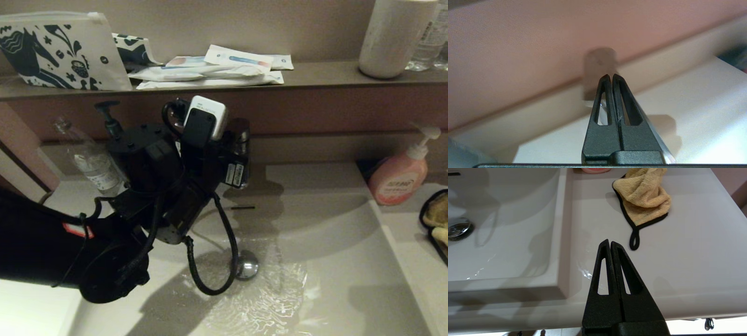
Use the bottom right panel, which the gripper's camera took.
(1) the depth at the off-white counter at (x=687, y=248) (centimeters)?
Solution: Roughly 29.4 cm.
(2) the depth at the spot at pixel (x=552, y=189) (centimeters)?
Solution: Roughly 36.7 cm.
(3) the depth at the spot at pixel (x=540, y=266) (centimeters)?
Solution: Roughly 29.8 cm.
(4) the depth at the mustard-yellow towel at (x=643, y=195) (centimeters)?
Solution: Roughly 29.9 cm.
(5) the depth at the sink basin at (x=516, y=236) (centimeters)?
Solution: Roughly 35.8 cm.
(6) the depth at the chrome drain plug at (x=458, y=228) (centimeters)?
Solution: Roughly 39.8 cm.
